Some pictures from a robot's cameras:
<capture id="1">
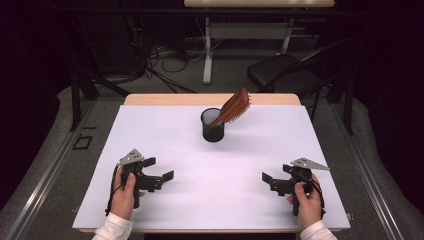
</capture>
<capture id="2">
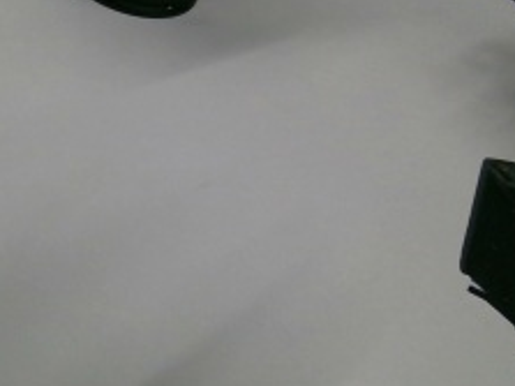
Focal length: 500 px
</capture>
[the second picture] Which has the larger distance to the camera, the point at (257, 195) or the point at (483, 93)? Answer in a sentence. The point at (483, 93) is farther.
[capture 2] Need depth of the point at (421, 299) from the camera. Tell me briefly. Maybe 22.9cm.
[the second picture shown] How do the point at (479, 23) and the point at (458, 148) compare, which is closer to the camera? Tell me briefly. The point at (458, 148), I think.
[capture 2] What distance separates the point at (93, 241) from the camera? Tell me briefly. 17.9cm, roughly.
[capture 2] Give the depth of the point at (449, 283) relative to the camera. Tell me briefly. Around 24.2cm.
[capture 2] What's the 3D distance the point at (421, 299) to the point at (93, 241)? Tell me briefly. Best guess: 14.2cm.
